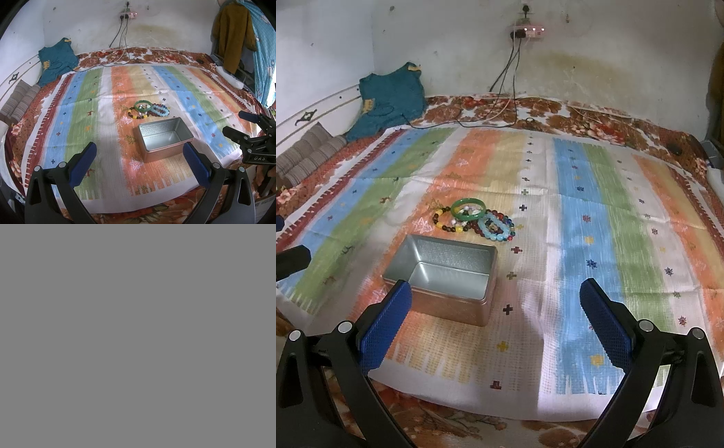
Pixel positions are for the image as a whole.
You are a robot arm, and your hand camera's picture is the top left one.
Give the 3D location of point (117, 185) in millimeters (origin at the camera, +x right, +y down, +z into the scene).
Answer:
(-56, 178, 214)

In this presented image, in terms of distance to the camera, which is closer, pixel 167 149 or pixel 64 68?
pixel 167 149

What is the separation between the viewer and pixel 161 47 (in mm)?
1021

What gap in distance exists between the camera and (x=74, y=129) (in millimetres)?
332

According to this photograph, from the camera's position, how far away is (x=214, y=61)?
0.986 metres

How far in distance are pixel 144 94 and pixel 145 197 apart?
0.429 metres

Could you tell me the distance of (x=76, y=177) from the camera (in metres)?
0.062

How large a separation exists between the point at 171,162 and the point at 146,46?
1137mm

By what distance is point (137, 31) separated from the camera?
2.835 ft

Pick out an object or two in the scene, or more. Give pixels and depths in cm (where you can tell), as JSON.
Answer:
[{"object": "light blue bead bracelet", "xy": [160, 112]}, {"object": "striped cloth", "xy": [83, 110], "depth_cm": 40.3}, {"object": "striped pillow", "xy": [20, 102]}, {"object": "green bangle", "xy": [143, 105]}, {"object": "floral bedspread", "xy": [155, 55], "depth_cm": 93.2}, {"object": "teal garment", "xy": [57, 58], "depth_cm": 65.3}]

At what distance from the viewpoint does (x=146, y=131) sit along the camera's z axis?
1.046 feet

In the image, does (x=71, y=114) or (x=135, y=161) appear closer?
(x=135, y=161)

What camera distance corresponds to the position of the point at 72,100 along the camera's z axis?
445mm

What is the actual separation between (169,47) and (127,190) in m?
1.321

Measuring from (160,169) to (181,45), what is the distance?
132.1 centimetres

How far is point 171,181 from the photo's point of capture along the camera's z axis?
0.225 meters

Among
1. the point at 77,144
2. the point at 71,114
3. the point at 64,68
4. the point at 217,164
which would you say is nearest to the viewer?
the point at 217,164

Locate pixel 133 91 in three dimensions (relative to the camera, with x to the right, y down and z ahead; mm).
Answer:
(-30, -110, 518)
